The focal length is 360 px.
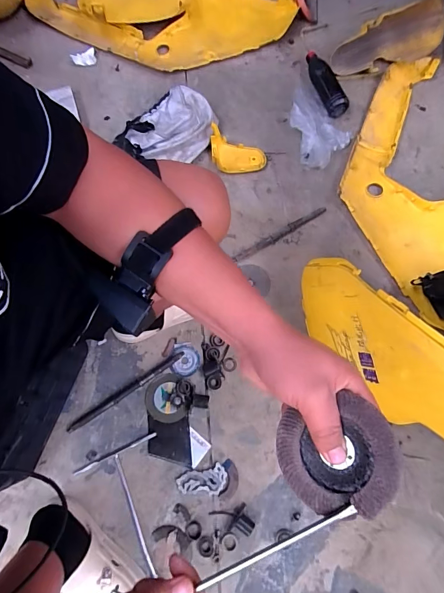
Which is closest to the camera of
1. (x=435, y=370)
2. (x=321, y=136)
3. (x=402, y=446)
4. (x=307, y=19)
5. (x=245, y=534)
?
(x=435, y=370)

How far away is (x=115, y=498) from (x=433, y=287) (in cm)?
84.5

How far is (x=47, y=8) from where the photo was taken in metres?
1.047

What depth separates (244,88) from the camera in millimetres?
1085

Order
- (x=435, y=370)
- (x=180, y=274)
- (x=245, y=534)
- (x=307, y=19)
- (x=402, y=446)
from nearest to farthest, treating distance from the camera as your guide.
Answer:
(x=180, y=274) < (x=435, y=370) < (x=245, y=534) < (x=402, y=446) < (x=307, y=19)

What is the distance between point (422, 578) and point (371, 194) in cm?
88.4

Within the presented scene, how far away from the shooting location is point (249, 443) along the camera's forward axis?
811 mm

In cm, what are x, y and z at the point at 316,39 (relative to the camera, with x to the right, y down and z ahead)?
(29.6, -81.0, 110.6)

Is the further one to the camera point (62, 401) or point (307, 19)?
point (307, 19)

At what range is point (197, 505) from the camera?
77.6 centimetres

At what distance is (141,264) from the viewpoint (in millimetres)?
317

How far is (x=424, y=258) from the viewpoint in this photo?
0.934 m

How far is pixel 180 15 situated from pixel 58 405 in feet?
3.593

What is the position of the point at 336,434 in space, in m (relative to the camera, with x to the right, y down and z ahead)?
(0.089, 0.107, 0.290)

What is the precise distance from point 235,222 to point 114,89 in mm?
541

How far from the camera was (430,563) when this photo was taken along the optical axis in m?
0.768

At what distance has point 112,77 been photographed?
1.021 m

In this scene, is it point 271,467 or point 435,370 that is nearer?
point 435,370

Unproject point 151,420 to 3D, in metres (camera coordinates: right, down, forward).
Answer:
(-0.157, 0.271, 0.818)

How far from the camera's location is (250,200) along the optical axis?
98.5 centimetres

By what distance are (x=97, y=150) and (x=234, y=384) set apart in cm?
64.9

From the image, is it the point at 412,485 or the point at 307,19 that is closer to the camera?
the point at 412,485

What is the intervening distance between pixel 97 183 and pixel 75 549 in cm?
68.8
